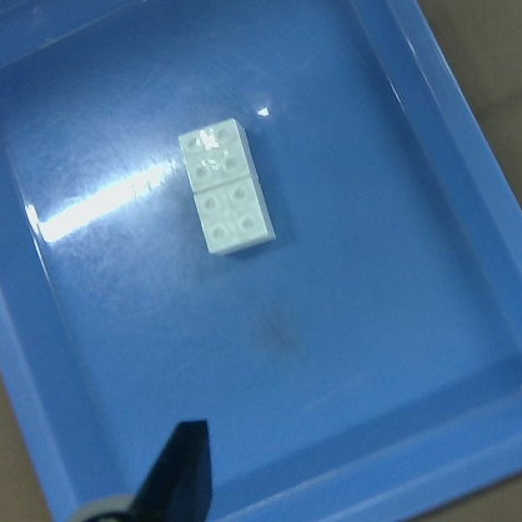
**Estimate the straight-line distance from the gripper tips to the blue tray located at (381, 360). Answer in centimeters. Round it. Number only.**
14

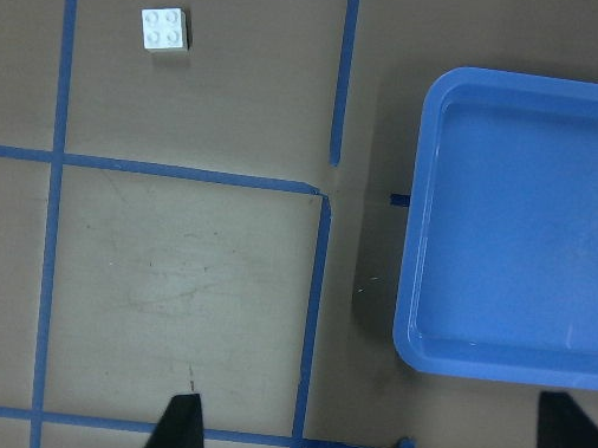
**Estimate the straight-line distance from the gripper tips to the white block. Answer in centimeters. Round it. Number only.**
40

